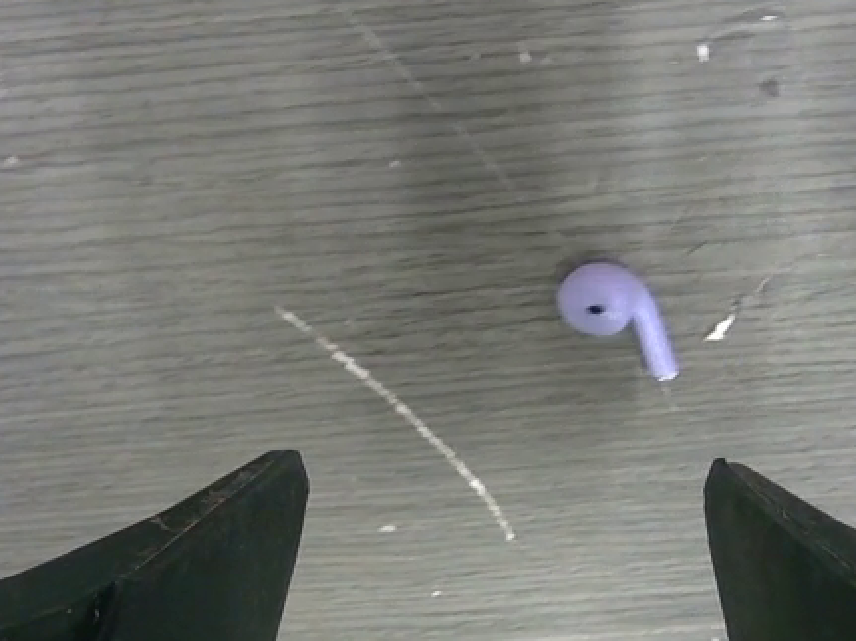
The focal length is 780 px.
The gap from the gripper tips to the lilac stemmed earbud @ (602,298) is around 0.043 metres.
